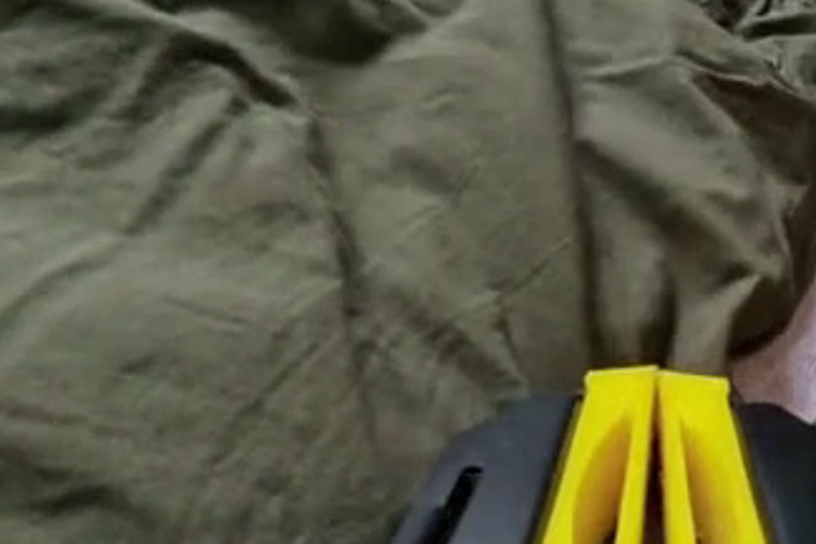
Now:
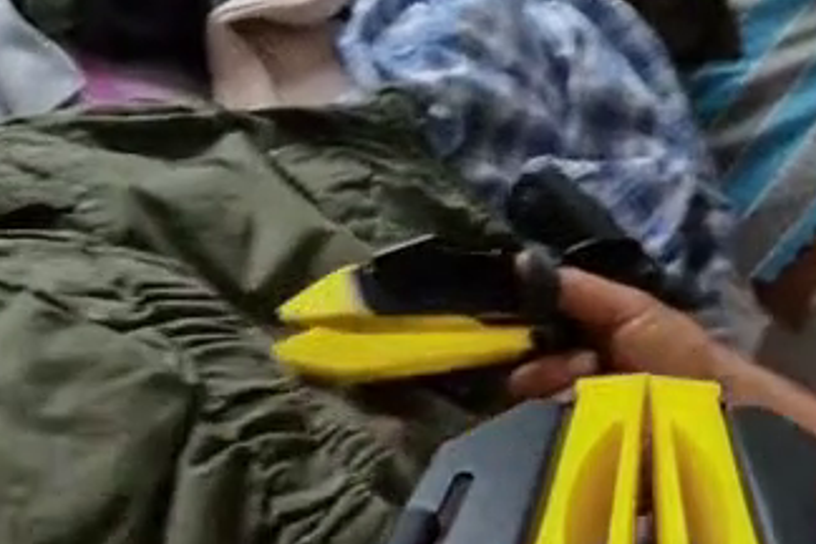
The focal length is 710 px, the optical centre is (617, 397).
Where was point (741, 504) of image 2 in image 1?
moved
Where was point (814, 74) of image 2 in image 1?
out of view
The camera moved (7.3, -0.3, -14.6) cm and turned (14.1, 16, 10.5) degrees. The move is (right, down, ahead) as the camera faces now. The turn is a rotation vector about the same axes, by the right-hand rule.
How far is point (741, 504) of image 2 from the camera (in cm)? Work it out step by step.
Same point in image 1: it moved, so can't triangulate
Depth by eye ≈ 9.8 cm
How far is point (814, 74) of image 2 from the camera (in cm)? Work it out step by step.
Same point in image 1: out of view, so can't triangulate
Depth by eye ≈ 107.0 cm
